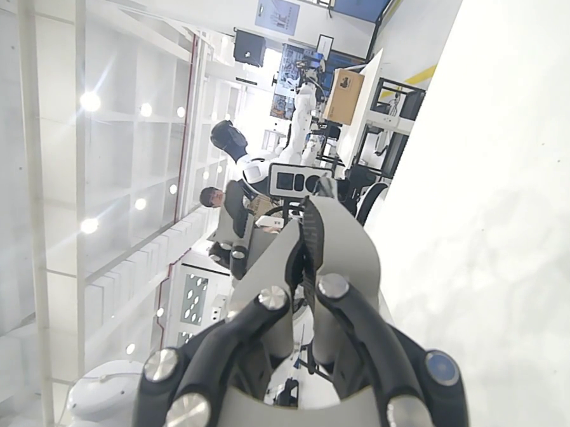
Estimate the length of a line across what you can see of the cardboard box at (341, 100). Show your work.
Real size ≈ 29.6 cm
Edges: (336, 121), (350, 71)
Size in pixels = sqrt((350 - 336)^2 + (121 - 71)^2) = 52 px
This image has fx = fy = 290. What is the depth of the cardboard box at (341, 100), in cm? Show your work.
Distance from the camera = focal length * real size / size in pixels = 290 * 29.6 / 52 = 165.1 cm
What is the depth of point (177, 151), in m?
5.210
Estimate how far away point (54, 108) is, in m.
3.046
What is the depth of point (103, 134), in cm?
375.5
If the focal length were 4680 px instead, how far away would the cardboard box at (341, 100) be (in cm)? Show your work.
Distance from the camera = focal length * real size / size in pixels = 4680 * 29.6 / 52 = 2664.0 cm
